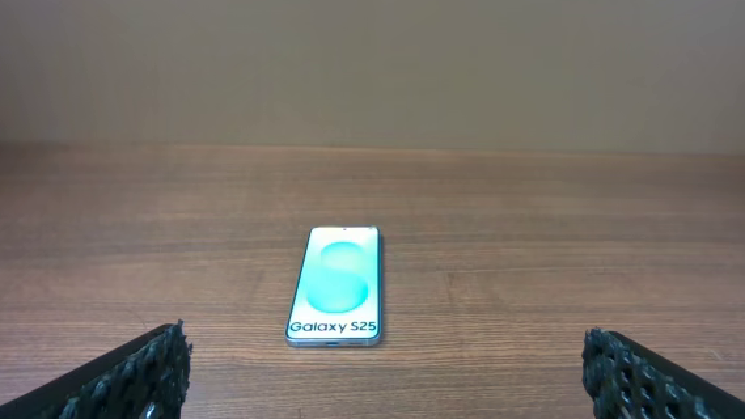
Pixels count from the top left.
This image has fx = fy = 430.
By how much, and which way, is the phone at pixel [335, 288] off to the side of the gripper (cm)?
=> 4.8 cm to the left
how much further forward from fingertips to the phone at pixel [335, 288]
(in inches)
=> Around 8.2 in
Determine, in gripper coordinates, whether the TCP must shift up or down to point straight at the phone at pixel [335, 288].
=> Down
